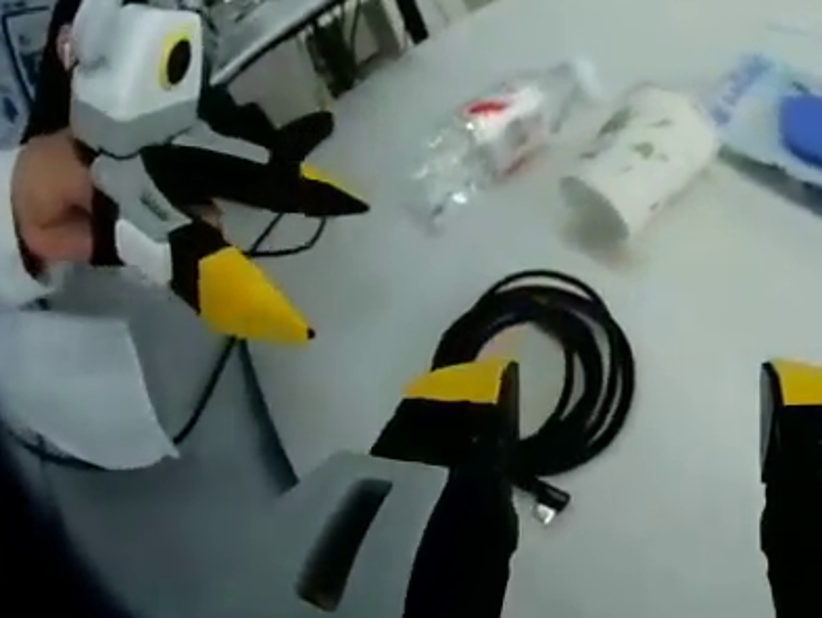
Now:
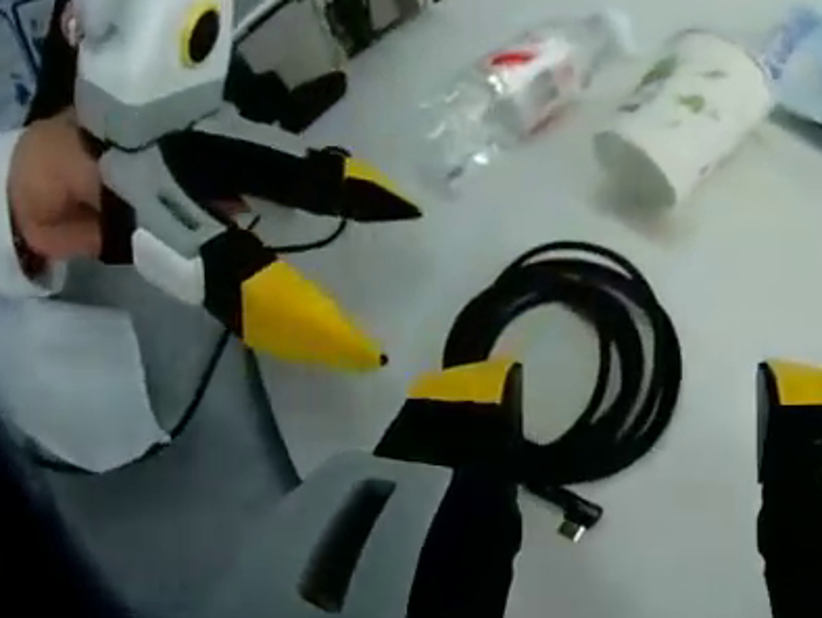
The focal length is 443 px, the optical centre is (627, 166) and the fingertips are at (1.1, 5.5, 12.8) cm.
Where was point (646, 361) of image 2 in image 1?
[604, 370]
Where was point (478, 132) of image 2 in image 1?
[458, 173]
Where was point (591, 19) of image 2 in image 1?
[560, 68]
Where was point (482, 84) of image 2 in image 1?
[462, 130]
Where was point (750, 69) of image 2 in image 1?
[695, 118]
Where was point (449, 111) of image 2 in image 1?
[433, 155]
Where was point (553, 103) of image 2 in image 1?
[524, 148]
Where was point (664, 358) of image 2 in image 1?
[620, 367]
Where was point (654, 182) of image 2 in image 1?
[611, 218]
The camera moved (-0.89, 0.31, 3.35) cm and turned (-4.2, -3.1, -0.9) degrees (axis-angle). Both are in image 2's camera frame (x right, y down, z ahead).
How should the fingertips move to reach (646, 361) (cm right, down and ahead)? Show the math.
In image 1: (604, 370)
Lens distortion: too large to triangulate
Depth by eye ≈ 17.5 cm
Right of the camera ≈ 0.8 cm
Down from the camera ≈ 8.3 cm
From the fingertips = (right, down, depth) − fingertips = (0.8, 8.3, 17.5) − (1.1, 5.5, 12.8) = (-0.3, 2.8, 4.7) cm
Is that point where the fingertips would close? no
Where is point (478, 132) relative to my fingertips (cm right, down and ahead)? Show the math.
In image 1: (458, 173)
Lens distortion: small
Corrected for the turn = (458, 173) rotated by (4.2, 3.1, 0.9) degrees = (485, 138)
Parallax in x = 485 − 478 = 7 px, too small to triangulate
Depth by eye ≈ 27.3 cm
Right of the camera ≈ -9.6 cm
Down from the camera ≈ -2.2 cm
From the fingertips = (right, down, depth) − fingertips = (-9.6, -2.2, 27.3) − (1.1, 5.5, 12.8) = (-10.7, -7.7, 14.5) cm
Is that point where the fingertips would close? no
